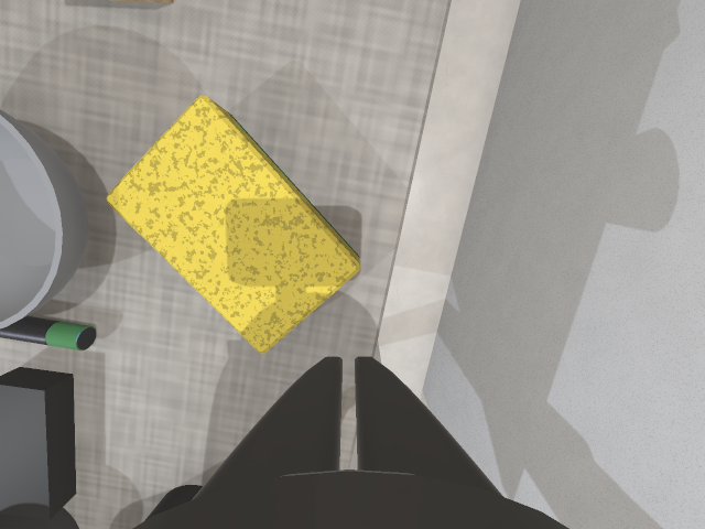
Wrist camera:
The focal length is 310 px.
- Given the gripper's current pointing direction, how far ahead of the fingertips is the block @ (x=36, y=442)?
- That'd be 50 mm.
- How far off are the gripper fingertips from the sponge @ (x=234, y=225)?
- Looks like 85 mm.
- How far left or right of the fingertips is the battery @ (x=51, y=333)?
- 168 mm left, roughly.
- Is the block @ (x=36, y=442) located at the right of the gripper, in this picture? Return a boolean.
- False
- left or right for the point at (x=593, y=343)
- Easy: right.
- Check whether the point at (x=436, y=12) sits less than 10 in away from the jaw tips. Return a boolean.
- True
